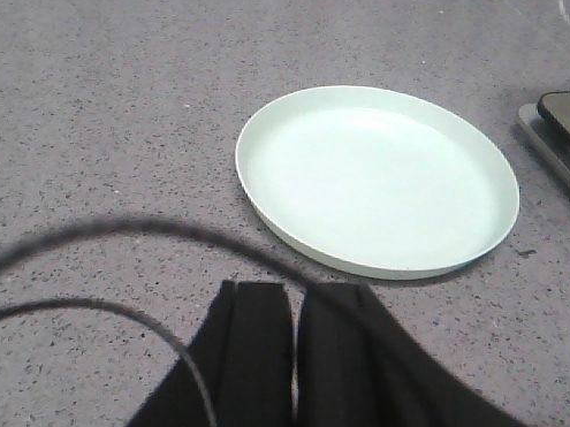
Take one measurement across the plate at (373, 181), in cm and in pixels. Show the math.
Actual span ≈ 17.7 cm
Opposite edges: (237, 148), (515, 217)
Span in pixels = √((515 - 237)² + (217 - 148)²) = 286 px
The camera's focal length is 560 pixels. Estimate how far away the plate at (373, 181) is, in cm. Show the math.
Depth = focal length × actual span / span in pixels = 560 × 17.7 / 286 = 34.7 cm
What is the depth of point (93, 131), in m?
0.394
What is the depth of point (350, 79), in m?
0.485
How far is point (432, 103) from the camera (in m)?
0.472
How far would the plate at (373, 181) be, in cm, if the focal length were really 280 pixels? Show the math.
Depth = focal length × actual span / span in pixels = 280 × 17.7 / 286 = 17.3 cm
